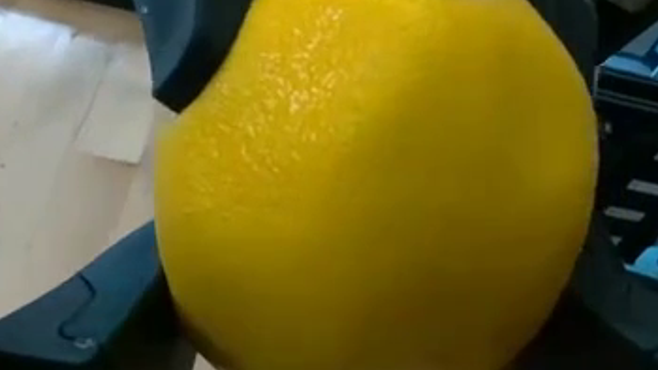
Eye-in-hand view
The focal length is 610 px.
[INFO] the lemon at (376, 164) width, estimated: 5.8 cm
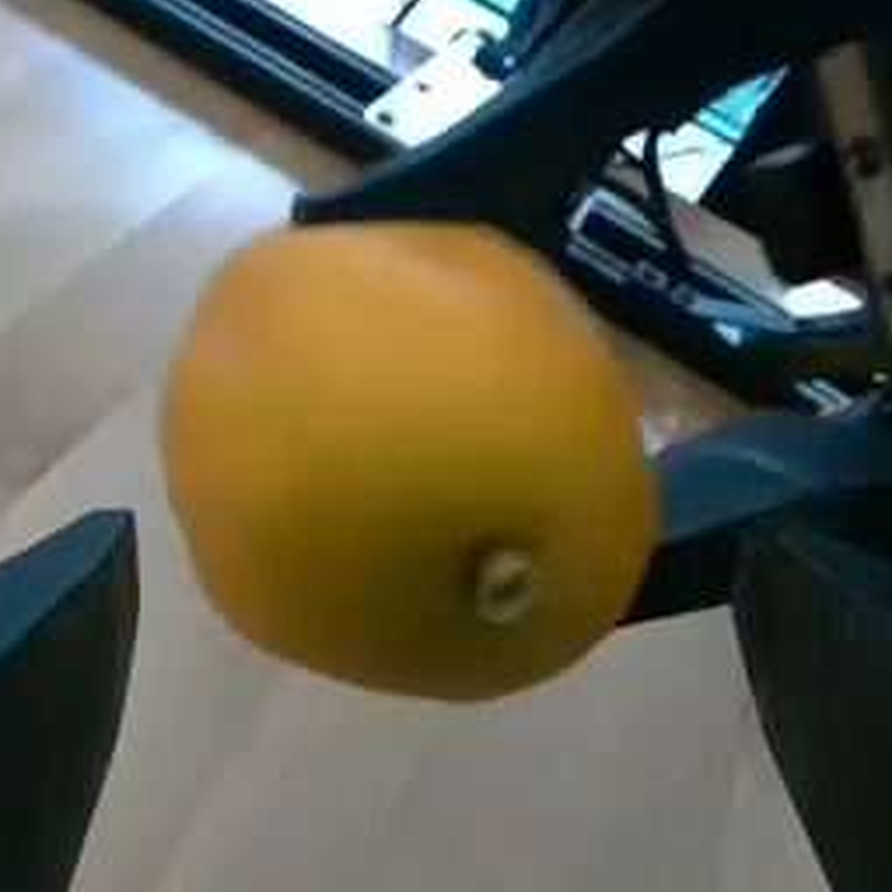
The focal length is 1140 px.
[INFO] the deeper orange-yellow fruit at (414, 498) width, estimated: 5.4 cm
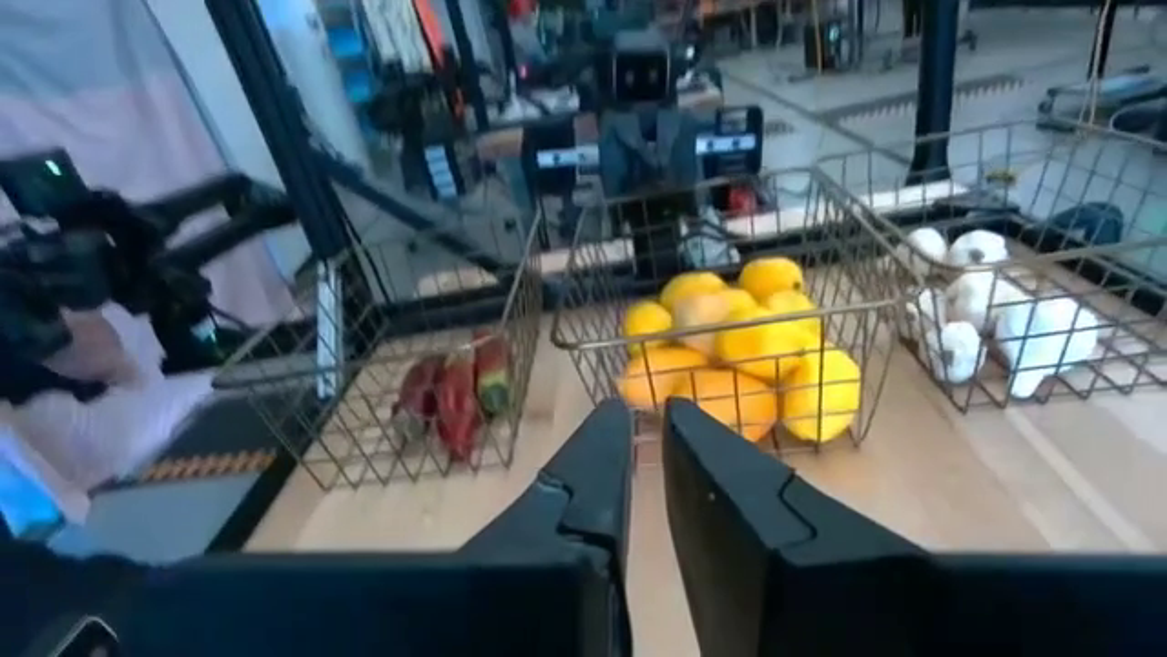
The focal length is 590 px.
[INFO] the yellow lemon at (821, 385) width, estimated: 4.7 cm
